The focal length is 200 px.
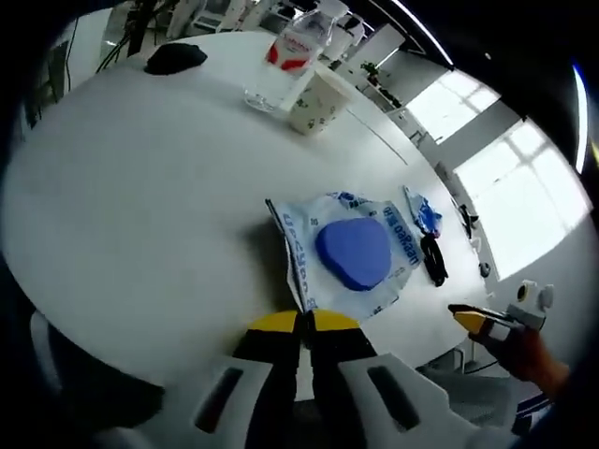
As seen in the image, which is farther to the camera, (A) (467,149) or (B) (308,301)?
(A) (467,149)

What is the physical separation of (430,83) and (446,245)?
15.843ft

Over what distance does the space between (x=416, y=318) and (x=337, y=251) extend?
0.18 m

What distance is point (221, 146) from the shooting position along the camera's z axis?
159 mm

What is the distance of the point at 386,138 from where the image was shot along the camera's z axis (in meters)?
0.57

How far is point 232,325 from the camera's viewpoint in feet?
0.34

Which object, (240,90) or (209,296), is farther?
(240,90)

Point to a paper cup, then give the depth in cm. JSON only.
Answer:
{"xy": [316, 102], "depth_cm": 20.4}

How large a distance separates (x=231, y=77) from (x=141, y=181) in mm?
232

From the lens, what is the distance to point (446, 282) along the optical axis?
1.180ft

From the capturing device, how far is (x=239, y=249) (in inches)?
5.08

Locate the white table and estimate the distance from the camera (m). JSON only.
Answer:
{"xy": [140, 205], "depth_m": 0.096}

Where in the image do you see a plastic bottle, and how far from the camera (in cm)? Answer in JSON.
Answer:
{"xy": [290, 56], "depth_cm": 15.6}

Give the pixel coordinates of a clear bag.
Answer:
[351, 253]

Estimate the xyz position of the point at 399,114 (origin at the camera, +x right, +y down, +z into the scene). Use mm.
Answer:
(1649, -1926, 2842)

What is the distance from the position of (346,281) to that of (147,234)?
150 millimetres

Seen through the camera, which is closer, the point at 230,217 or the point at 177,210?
the point at 177,210

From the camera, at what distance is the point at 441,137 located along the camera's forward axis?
8.604 feet

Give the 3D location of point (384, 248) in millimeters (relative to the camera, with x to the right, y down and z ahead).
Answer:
(82, 27, 196)

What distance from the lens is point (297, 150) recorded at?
225 mm

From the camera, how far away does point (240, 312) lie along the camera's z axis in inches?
4.29
